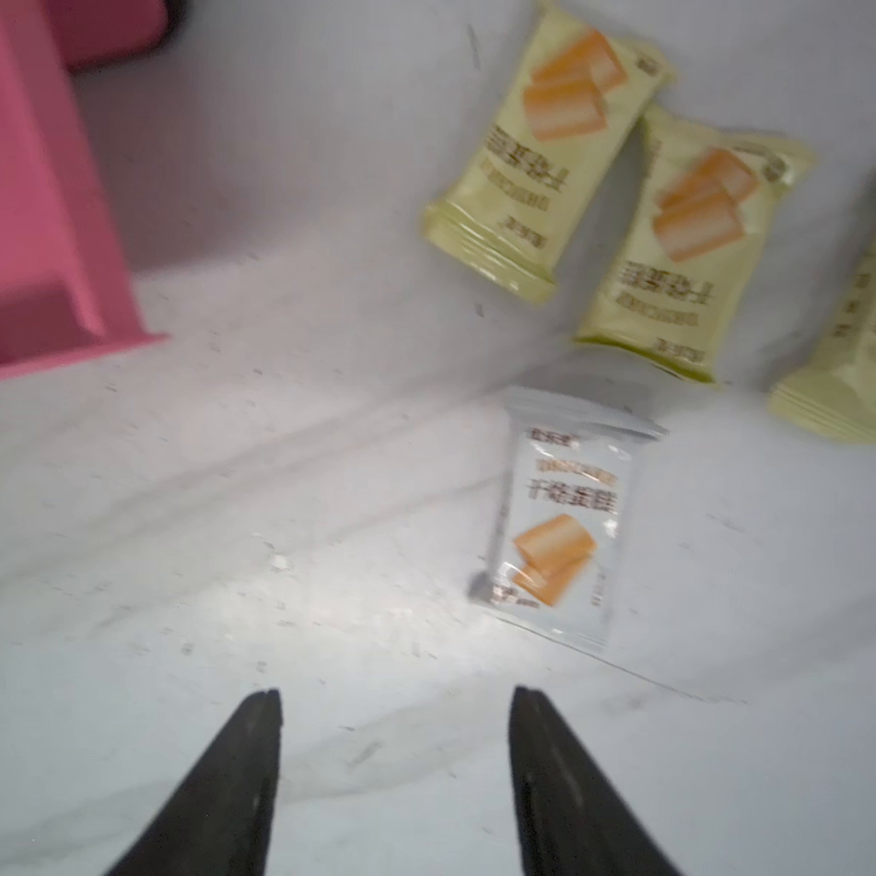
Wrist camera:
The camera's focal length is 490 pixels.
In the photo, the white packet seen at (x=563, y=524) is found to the right of the gripper.
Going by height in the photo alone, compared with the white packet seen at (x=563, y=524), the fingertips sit lower.
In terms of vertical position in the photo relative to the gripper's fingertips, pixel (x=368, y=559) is further up.
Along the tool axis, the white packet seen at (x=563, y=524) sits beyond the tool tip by 9.3cm.
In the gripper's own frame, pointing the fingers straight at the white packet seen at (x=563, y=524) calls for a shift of 6.1cm right and 2.4cm down.
